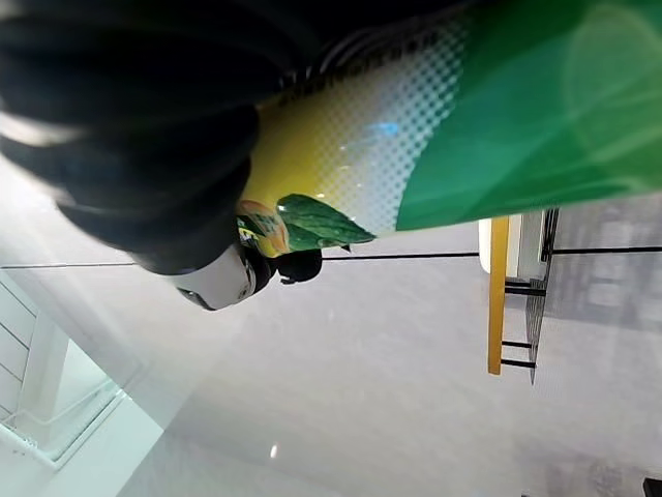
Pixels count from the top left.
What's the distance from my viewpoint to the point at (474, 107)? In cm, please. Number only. 8.5
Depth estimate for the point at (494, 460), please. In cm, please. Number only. 79.7
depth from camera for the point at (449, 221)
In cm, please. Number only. 10.0
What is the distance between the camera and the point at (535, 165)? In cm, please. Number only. 8.6
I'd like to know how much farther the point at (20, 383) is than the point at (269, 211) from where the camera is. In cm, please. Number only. 177.3
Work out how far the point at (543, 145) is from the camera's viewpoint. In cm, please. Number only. 8.4
